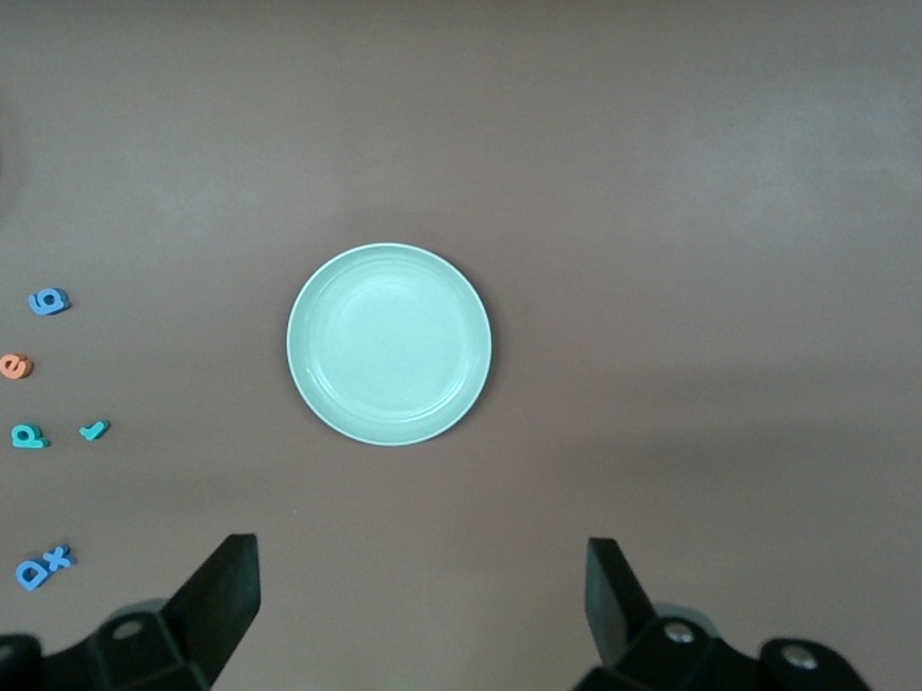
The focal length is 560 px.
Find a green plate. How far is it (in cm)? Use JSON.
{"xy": [389, 327], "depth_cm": 55.7}
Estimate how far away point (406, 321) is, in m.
0.556
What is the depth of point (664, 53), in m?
0.521
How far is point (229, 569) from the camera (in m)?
0.131
